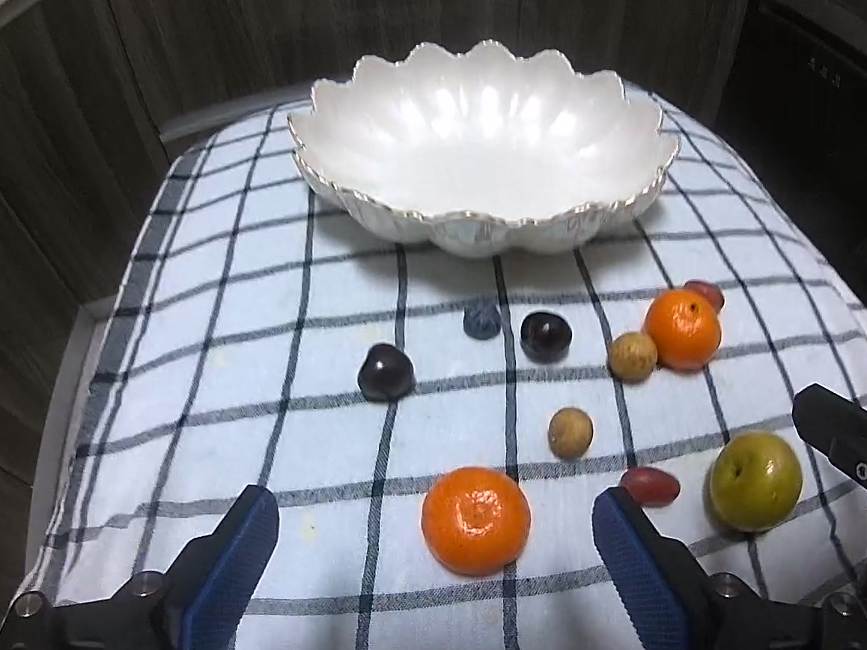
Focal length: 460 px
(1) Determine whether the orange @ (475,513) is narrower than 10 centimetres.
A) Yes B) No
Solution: A)
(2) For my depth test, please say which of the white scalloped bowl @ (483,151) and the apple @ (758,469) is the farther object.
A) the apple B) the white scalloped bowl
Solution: B)
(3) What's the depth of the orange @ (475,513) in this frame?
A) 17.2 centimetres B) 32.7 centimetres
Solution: A)
